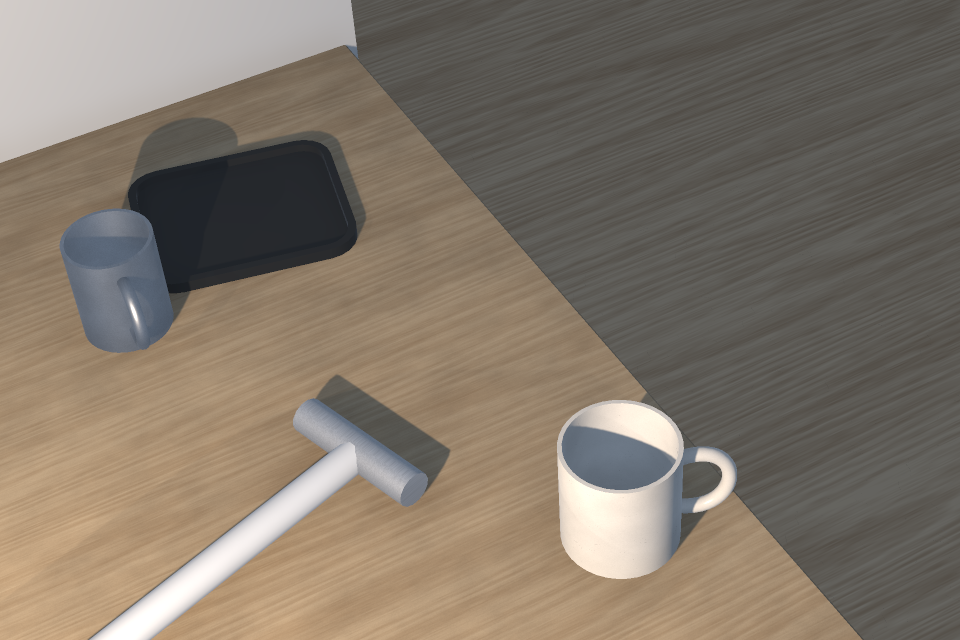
> Find out if the hammer at <275, 517> is farther than 0.5 meters from the camera
Yes
> The tray at <246, 214> — depth (meters)? Leave out the unit.
1.42
> What's the camera depth reading for the mug at <628, 462> (meters)? Leave out the unit.
1.16
> Estimate how far from the lens point <99, 328> is. (in meters) Leave out the unit.
1.30
